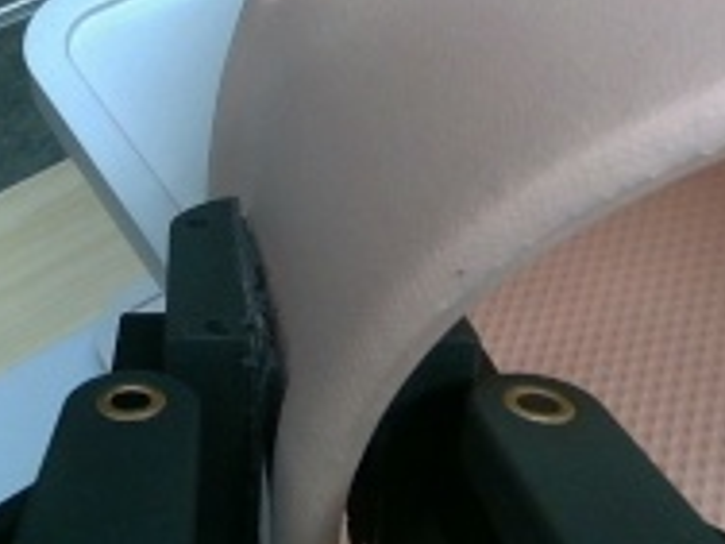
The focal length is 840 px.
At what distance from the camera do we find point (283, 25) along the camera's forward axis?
4.32 inches

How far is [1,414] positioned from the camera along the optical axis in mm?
306

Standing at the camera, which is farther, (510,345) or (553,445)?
(510,345)

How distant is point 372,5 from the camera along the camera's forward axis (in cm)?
9.1

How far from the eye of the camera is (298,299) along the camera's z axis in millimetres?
83

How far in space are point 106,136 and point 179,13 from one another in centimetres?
4.1

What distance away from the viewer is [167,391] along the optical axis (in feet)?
0.237

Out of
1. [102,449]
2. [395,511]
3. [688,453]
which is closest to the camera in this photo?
[102,449]

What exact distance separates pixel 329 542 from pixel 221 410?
15 millimetres

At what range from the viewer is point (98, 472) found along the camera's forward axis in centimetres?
6.1

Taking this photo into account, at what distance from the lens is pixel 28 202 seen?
375 mm

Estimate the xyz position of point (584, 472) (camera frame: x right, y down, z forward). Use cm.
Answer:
(1.6, 1.5, 6.8)

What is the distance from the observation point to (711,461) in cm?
14.3

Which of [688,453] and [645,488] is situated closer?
[645,488]

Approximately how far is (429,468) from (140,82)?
0.411ft

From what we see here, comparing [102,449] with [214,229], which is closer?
[102,449]

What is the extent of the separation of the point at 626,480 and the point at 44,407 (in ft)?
0.931

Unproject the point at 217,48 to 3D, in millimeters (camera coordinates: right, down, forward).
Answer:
(-33, -51, 188)

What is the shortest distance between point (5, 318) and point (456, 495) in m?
0.312

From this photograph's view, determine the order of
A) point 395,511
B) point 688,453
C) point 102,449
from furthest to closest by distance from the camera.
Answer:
point 688,453, point 395,511, point 102,449

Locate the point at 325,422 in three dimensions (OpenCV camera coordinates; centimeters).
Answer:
(-0.4, 1.3, 7.5)

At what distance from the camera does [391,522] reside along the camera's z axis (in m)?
0.084

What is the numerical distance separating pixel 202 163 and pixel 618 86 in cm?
11.5
